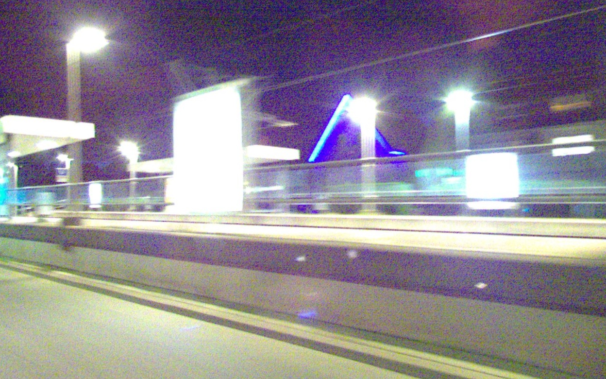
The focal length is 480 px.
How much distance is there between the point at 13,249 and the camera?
13256 mm

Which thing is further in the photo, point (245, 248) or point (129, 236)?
point (129, 236)

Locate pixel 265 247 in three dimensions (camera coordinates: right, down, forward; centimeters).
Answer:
(-46, 70, 603)

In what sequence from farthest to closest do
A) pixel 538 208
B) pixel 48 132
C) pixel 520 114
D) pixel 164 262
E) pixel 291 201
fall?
pixel 520 114, pixel 538 208, pixel 48 132, pixel 164 262, pixel 291 201

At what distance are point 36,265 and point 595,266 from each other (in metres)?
11.9

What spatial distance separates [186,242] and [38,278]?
4785mm

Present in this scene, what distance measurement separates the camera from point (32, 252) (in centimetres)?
1224

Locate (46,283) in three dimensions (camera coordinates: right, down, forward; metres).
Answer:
(-4.96, 1.77, 9.75)

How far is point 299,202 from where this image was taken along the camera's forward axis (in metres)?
5.92

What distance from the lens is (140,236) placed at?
8236 mm

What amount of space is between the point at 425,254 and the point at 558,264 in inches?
46.9

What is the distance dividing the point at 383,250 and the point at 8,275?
31.1 feet

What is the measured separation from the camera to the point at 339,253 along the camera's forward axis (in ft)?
16.9

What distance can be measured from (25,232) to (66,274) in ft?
9.60

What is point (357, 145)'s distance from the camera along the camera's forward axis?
46.4 m

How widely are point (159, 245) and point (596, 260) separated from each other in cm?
616

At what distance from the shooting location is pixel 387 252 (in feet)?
15.6

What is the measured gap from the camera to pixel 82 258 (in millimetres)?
10225

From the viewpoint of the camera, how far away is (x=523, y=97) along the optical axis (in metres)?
34.1

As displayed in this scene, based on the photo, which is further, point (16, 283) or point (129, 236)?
point (16, 283)

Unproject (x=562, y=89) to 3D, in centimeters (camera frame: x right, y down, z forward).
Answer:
(1820, -679, 3297)

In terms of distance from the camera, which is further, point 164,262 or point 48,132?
point 48,132

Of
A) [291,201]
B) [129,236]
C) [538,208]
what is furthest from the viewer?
[538,208]
